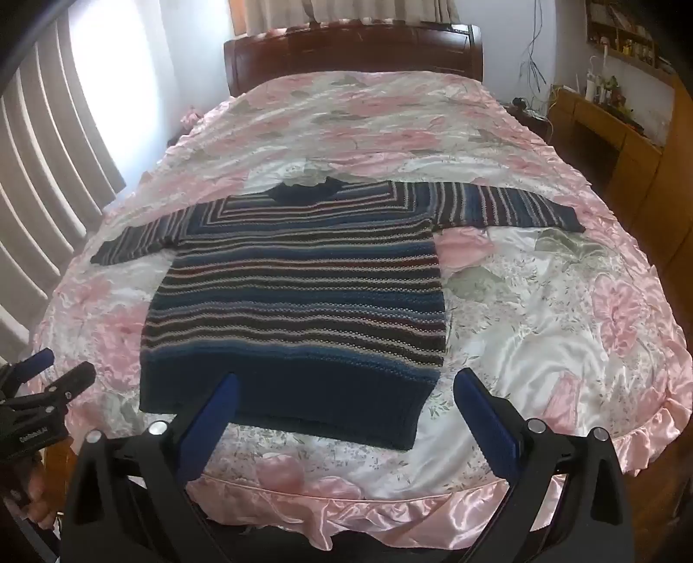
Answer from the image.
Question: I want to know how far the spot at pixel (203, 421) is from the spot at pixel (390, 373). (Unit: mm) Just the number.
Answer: 257

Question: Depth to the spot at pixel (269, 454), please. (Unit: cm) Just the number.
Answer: 26.5

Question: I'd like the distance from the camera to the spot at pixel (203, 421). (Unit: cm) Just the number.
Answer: 7.2

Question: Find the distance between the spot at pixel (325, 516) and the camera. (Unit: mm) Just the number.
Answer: 216

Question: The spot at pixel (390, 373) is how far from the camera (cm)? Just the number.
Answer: 30.2

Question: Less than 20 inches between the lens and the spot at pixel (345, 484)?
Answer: Yes

